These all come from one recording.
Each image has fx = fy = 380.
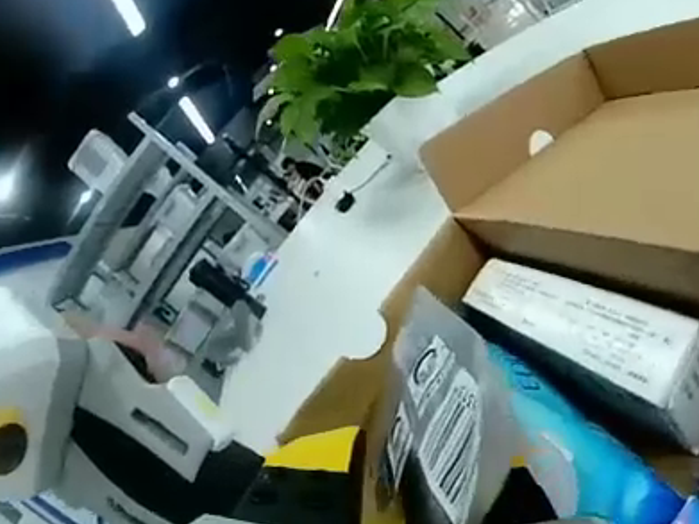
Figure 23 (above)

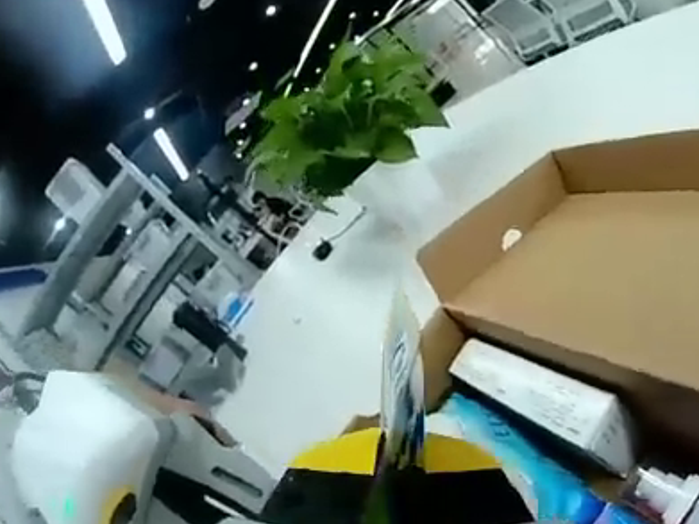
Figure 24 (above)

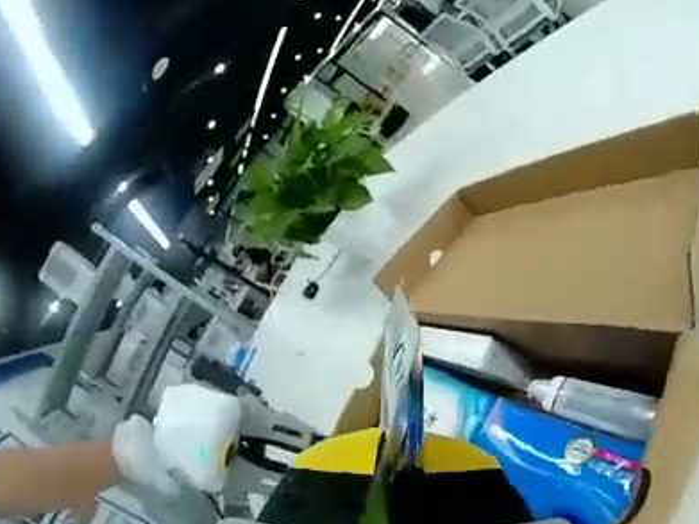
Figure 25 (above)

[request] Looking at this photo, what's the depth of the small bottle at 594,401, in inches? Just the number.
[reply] 7.4
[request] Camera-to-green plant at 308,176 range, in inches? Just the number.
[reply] 28.6
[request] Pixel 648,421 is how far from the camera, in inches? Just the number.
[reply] 5.7
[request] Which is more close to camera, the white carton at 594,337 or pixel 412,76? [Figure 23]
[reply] white carton at 594,337
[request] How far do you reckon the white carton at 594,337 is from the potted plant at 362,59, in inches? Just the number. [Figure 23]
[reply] 20.6
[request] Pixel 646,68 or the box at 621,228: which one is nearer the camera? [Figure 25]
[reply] box at 621,228
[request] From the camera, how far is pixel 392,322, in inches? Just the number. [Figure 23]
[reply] 7.1
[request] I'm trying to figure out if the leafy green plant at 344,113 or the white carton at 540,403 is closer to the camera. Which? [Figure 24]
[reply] white carton
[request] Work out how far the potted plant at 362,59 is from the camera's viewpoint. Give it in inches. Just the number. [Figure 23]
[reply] 19.8
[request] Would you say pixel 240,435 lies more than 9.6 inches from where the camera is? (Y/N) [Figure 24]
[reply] Y.
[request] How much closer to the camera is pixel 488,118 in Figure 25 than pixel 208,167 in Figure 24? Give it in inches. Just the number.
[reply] 78.6
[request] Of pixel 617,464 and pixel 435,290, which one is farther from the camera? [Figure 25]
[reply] pixel 435,290
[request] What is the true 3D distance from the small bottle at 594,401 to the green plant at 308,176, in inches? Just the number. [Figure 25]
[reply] 25.2
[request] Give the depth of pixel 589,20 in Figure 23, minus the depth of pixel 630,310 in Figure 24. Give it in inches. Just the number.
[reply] 13.2
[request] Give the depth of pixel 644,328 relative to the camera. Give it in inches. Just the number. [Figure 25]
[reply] 5.1
